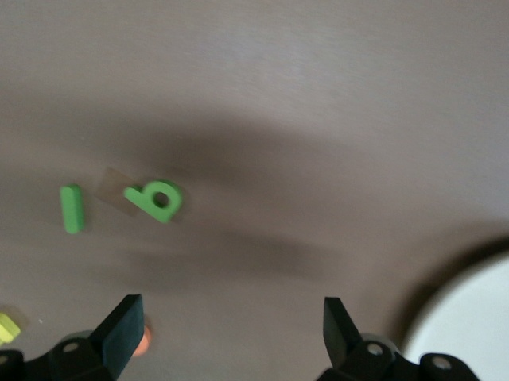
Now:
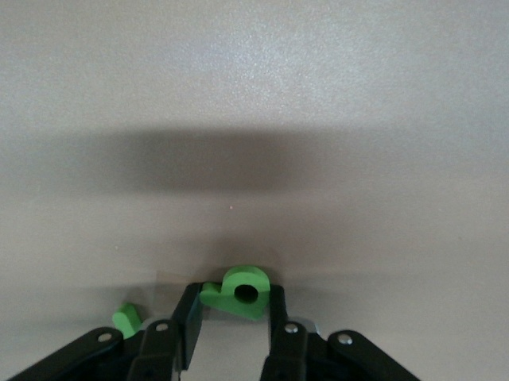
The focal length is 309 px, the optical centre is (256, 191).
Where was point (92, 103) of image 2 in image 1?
[97, 22]
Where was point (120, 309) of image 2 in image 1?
[68, 185]
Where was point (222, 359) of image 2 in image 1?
[135, 250]
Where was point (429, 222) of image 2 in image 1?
[311, 193]
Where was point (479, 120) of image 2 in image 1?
[363, 133]
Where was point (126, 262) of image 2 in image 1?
[84, 151]
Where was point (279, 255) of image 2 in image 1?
[201, 183]
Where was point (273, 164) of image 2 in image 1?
[216, 115]
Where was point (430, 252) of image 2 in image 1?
[306, 215]
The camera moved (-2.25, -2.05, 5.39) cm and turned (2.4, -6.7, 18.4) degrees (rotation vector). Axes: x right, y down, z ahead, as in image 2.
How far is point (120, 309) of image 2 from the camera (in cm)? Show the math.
In image 1: (68, 185)
Lens distortion: small
Without the rotation = (68, 185) rotated by (-2.4, 6.7, -18.4) degrees = (122, 248)
Shift in y = 248 - 309 = -61 px
Pixels from centre = 248 - 191 = 57 px
Depth = (focal length * move down - pixels from centre * move ahead) / shift = (309 * (-2.05) - 57 * 5.39) / (-61) = (-633.45 - 307.23) / (-61) = -940.68 / (-61) = 15.4 cm
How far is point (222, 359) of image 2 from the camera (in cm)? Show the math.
In image 1: (135, 250)
Lens distortion: small
Without the rotation = (135, 250) rotated by (-2.4, 6.7, -18.4) degrees = (199, 290)
Shift in y = 290 - 359 = -69 px
Pixels from centre = 290 - 191 = 99 px
Depth = (focal length * move down - pixels from centre * move ahead) / shift = (309 * (-2.05) - 99 * 5.39) / (-69) = (-633.45 - 533.61) / (-69) = -1167.06 / (-69) = 16.9 cm
